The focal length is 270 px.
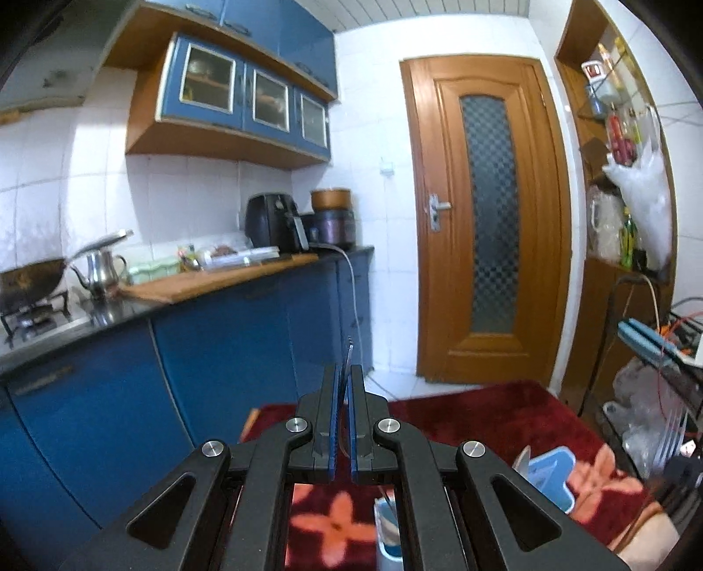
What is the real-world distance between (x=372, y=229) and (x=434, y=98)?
83.7cm

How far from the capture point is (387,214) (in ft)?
4.72

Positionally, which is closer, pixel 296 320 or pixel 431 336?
pixel 296 320

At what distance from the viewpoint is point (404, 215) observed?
1.40 meters

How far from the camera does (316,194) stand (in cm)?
133.8

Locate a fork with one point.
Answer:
(348, 357)

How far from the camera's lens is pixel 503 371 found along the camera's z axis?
130.7cm

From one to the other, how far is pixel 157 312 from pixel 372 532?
0.55m

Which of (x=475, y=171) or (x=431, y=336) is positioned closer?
(x=475, y=171)

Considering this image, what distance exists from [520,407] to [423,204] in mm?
1119

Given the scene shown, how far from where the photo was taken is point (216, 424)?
0.62 metres

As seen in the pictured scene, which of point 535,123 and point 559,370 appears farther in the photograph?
point 559,370

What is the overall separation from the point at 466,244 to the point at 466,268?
12.2 centimetres

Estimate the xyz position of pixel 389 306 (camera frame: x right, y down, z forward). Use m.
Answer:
(0.253, 0.034, 1.579)

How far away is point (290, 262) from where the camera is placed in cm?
84.0

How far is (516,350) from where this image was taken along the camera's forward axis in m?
1.26

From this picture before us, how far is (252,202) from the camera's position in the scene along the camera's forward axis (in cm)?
108.8

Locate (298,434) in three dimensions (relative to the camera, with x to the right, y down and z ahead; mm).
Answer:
(-14, 40, 73)
